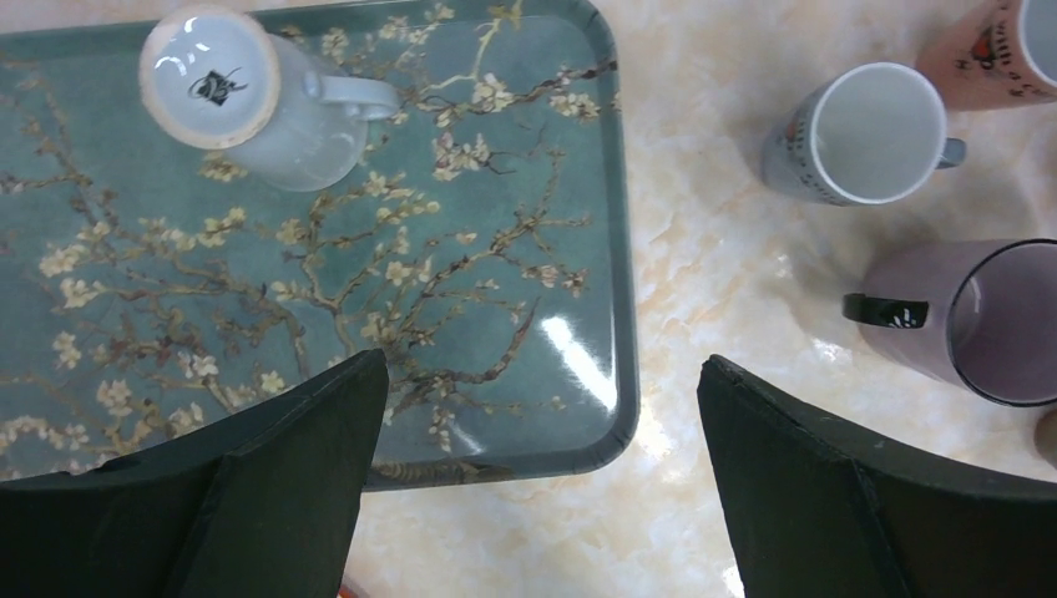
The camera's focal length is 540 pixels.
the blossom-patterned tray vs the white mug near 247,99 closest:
the white mug
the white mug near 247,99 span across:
65 millimeters
